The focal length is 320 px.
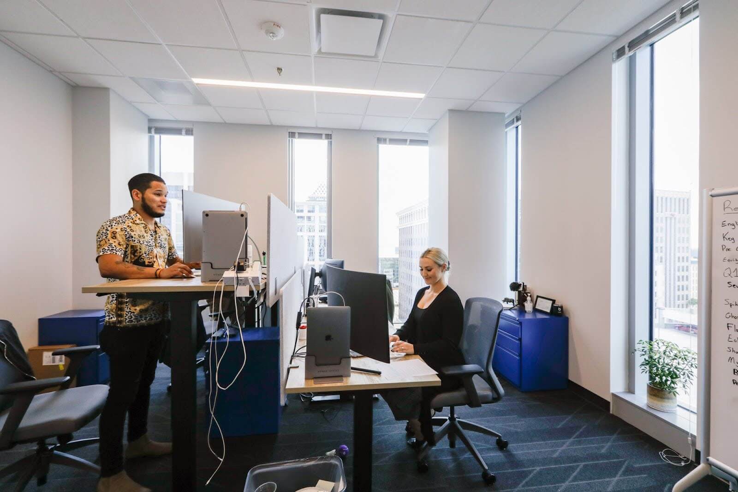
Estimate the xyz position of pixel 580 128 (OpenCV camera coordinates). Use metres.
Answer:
(1.84, -1.02, 2.80)

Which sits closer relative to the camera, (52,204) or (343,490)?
(343,490)

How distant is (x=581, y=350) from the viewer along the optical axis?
9.18 ft

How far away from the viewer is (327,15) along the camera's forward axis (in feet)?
7.25

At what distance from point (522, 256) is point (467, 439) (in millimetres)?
2225

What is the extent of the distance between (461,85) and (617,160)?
4.99 feet

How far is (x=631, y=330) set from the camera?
2.54 metres

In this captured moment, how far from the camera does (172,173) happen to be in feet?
13.6

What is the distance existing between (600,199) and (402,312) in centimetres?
286

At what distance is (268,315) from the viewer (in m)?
3.90

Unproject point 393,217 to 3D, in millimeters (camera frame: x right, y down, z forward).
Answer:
(342, -401, 4559)

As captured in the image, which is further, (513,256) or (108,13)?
(513,256)

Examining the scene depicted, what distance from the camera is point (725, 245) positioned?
1558 mm

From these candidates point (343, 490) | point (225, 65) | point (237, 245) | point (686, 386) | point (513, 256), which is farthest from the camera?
point (513, 256)

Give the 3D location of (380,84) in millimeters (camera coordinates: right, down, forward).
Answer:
(114, -1565, 3121)

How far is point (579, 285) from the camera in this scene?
9.25 ft

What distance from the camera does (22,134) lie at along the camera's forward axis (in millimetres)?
2645

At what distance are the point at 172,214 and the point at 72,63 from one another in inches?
70.8

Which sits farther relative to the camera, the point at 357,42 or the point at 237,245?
the point at 357,42

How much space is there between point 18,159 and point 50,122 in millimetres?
570

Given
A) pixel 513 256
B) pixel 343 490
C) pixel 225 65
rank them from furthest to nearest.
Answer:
pixel 513 256
pixel 225 65
pixel 343 490

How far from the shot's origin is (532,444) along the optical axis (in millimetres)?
2158

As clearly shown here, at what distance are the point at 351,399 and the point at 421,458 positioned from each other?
3.16ft
